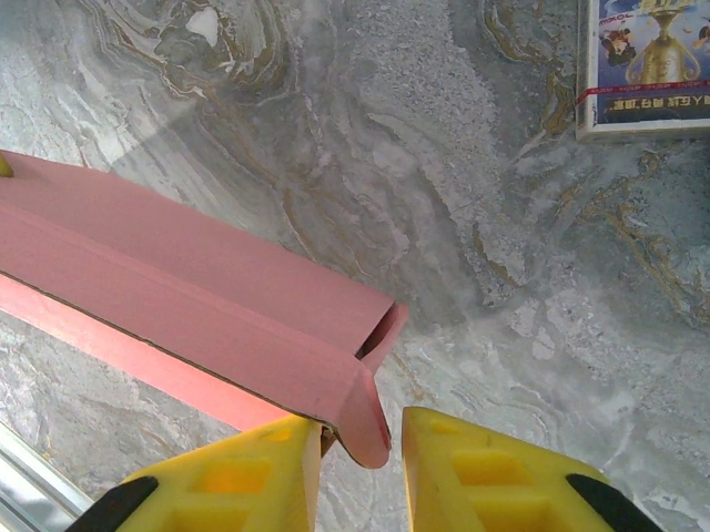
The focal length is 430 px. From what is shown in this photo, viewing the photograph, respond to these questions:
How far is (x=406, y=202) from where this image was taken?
23.1cm

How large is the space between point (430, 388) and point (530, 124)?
14.7cm

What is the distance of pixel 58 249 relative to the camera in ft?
0.401

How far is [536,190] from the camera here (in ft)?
0.717

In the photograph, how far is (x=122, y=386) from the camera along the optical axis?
27.1 cm

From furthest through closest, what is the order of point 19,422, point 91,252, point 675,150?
point 19,422 → point 675,150 → point 91,252

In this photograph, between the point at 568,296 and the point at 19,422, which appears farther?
the point at 19,422

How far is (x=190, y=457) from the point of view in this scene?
2.78 inches

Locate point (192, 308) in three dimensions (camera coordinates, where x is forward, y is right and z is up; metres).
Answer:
(0.116, -0.044, -0.011)

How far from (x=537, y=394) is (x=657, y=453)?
0.211 feet

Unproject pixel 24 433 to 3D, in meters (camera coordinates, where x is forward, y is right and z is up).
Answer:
(0.287, -0.222, -0.112)

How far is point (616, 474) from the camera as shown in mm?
221

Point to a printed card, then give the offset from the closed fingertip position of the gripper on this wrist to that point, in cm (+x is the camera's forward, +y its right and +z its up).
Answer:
[649, 67], offset (9.6, 12.8, 12.3)

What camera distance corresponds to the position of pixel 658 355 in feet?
0.700

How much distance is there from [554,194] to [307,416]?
183mm

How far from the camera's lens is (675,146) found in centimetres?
20.6

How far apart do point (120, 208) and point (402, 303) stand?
0.466 feet

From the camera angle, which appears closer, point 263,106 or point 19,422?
point 263,106
